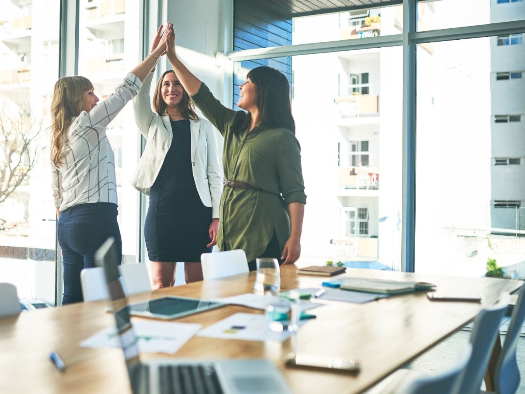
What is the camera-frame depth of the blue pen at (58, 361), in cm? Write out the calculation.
Opposite edges: (50, 352), (64, 371)
Real size across the view ≈ 4.5 cm
Apparent size = √((64 - 50)² + (371 - 352)²) = 24 px
Focal length ≈ 600 px
Depth = focal length · real size / apparent size = 600 · 4.5 / 24 = 112.5 cm
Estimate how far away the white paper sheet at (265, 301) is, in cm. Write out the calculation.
Opposite edges: (210, 299), (321, 305)
Real size across the view ≈ 34.1 cm
Apparent size = √((321 - 210)² + (305 - 299)²) = 111 px
Depth = focal length · real size / apparent size = 600 · 34.1 / 111 = 184.3 cm
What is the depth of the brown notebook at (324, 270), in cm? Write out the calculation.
Opposite edges: (298, 269), (345, 272)
Real size across the view ≈ 20.4 cm
Apparent size = √((345 - 298)² + (272 - 269)²) = 47 px
Depth = focal length · real size / apparent size = 600 · 20.4 / 47 = 260.4 cm
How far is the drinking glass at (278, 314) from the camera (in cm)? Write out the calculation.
Opposite edges: (279, 297), (279, 332)
Real size across the view ≈ 8.6 cm
Apparent size = 332 - 297 = 35 px
Depth = focal length · real size / apparent size = 600 · 8.6 / 35 = 147.4 cm
